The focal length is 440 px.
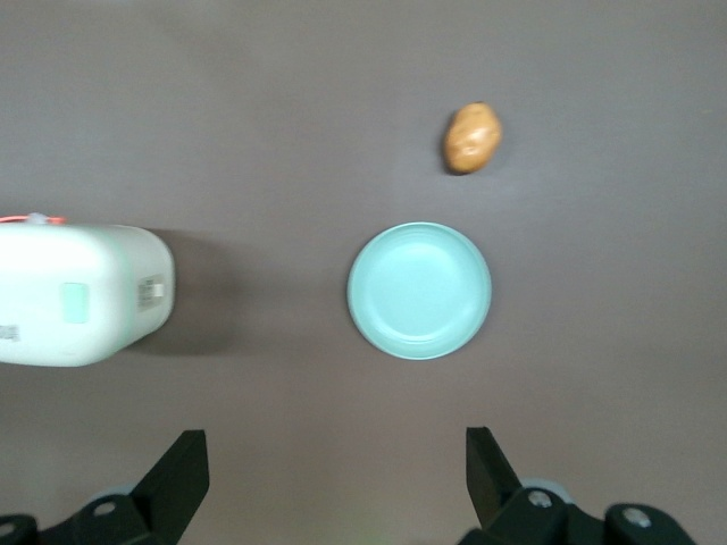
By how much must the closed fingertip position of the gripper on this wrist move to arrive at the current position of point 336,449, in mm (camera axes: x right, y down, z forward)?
(-40, 221, 526)

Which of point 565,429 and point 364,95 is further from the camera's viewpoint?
point 565,429

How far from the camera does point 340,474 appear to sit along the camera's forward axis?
0.69 metres

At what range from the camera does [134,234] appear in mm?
574

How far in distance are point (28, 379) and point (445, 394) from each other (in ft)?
2.13

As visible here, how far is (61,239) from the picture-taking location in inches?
18.58

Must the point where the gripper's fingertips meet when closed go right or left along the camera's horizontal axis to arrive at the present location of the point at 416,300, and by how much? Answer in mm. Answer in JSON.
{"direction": "right", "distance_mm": 79}

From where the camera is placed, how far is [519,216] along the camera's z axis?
0.63m

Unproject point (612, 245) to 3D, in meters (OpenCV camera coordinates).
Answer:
(0.356, -0.040, 0.634)

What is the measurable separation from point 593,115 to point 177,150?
1.958 ft

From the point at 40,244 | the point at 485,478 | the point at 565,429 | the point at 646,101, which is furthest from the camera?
the point at 565,429

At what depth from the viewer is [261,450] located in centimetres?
68.3

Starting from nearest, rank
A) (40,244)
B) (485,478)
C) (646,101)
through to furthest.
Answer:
1. (485,478)
2. (40,244)
3. (646,101)

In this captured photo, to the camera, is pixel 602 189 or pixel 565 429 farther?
pixel 565 429

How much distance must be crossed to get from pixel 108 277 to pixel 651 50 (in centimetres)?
76.1

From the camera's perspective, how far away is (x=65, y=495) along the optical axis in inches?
27.58

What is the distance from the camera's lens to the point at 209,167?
0.63 metres

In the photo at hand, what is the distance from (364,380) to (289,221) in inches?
10.40

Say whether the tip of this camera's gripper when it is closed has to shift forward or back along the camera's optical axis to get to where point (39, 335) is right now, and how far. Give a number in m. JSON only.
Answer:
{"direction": "forward", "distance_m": 0.322}

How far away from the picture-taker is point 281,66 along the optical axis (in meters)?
0.61

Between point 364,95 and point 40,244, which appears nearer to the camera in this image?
point 40,244

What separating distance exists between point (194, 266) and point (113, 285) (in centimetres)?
16.8

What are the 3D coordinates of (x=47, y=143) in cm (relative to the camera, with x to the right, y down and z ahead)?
(-47.1, -19.1, 63.5)

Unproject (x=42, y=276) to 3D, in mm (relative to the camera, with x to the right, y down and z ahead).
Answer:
(-352, 3, 467)

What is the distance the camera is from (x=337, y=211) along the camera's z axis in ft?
2.09

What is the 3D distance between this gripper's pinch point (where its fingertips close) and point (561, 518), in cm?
8.3

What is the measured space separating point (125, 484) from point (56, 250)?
1.419 ft
